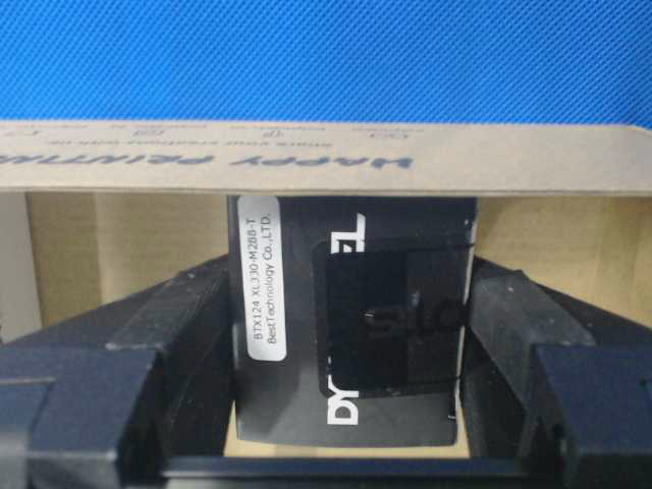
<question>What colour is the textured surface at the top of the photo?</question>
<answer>The textured surface is bright blue.</answer>
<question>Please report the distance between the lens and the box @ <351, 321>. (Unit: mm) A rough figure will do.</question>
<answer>128 millimeters</answer>
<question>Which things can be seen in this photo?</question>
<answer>Gripper fingers, a black box, a cardboard box, a blue surface</answer>
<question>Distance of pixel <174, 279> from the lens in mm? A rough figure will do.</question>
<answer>126 millimeters</answer>
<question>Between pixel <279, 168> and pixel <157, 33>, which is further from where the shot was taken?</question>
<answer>Pixel <157, 33></answer>
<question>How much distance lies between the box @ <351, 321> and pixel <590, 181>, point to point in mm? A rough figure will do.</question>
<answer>50 millimeters</answer>
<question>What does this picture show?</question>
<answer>A dark two-fingered gripper is positioned around a black box with a white label, inside an open cardboard box on a blue surface.</answer>
